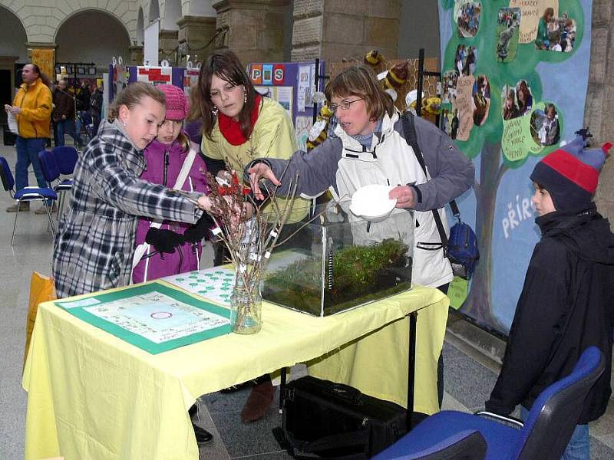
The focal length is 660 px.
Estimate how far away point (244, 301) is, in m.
1.93
